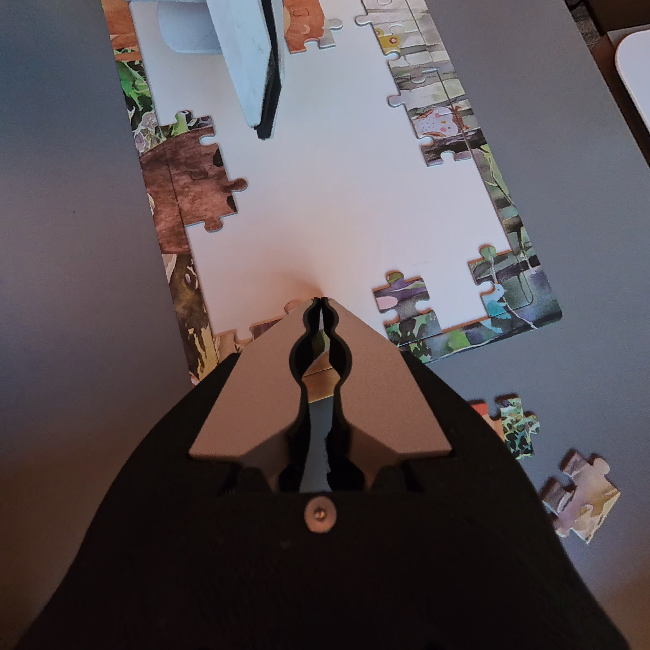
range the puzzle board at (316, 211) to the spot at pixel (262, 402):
5.0in
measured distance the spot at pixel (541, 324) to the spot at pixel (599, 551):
4.8in
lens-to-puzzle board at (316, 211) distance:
6.5in
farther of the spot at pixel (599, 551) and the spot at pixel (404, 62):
the spot at pixel (404, 62)
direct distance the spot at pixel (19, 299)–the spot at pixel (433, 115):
10.6in
